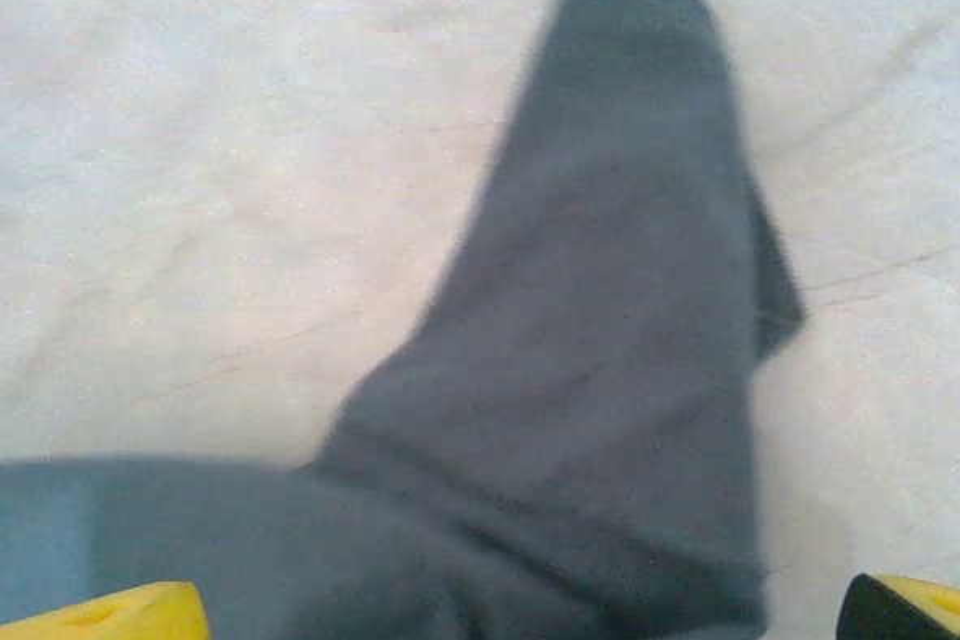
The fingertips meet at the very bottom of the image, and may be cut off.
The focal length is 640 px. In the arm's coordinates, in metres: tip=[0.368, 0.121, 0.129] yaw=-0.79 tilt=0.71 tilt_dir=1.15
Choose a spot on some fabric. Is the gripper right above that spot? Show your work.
Fabric: at (510, 549)
Where the gripper would land: (621, 554)
Error right in the image ≈ -0.033 m
Error up in the image ≈ 0.001 m
Image right, in the arm's axes = (cos(yaw), sin(yaw)) = (cos(-0.79), sin(-0.79)) = (0.704, -0.710)
Image up, in the arm's axes = (-sin(yaw), cos(yaw)) = (0.710, 0.704)
Move = error right · image right + error up · image up = -0.033 · (0.704, -0.710) + 0.001 · (0.710, 0.704) = (-0.023, 0.024) m
Goal = tip + move = (0.368, 0.121) + (-0.023, 0.024) = (0.345, 0.145) m
Length of the move = √((-0.023)² + 0.024²) = 0.033 m
Lined up (within 0.02 m)? 0.033 ≥ 0.02, so no
